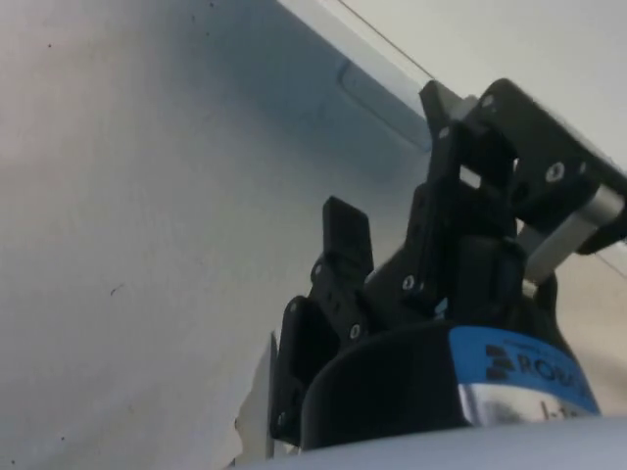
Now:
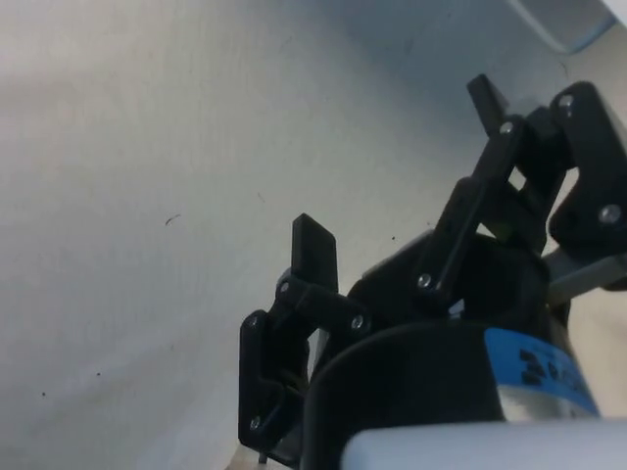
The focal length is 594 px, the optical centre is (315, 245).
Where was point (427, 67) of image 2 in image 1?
[340, 131]
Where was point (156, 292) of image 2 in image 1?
[108, 358]
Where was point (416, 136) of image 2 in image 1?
[338, 194]
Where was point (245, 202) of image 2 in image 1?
[184, 267]
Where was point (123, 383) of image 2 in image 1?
[87, 445]
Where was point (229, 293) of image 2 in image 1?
[179, 352]
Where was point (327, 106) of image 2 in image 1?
[252, 174]
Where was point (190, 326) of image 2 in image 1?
[145, 387]
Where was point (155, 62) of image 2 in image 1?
[85, 148]
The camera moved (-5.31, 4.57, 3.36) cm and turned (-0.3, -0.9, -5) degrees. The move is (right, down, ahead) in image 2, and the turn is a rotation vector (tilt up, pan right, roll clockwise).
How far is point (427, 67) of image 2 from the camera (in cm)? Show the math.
In image 1: (340, 131)
Lens distortion: small
Corrected for the turn = (340, 131) rotated by (0.3, 0.9, 5) degrees = (359, 131)
Shift in x = 359 − 427 = -68 px
Pixels from centre = 359 − 315 = 44 px
Depth = (focal length × move right − pixels from centre × move ahead) ÷ shift = (594 × (-5.31) − 44 × 3.36) ÷ (-68) = (-3154.14 − 147.84) ÷ (-68) = -3301.98 ÷ (-68) = 48.6 cm
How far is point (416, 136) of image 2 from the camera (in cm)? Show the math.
In image 1: (338, 194)
Lens distortion: small
Corrected for the turn = (338, 194) rotated by (0.3, 0.9, 5) degrees = (352, 193)
Shift in x = 352 − 416 = -64 px
Pixels from centre = 352 − 315 = 37 px
Depth = (focal length × move right − pixels from centre × move ahead) ÷ shift = (594 × (-5.31) − 37 × 3.36) ÷ (-64) = (-3154.14 − 124.32) ÷ (-64) = -3278.46 ÷ (-64) = 51.2 cm
